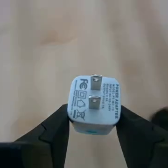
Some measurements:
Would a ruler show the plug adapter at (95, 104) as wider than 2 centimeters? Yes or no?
yes

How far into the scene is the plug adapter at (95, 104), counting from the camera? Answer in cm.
Around 8.4 centimeters.

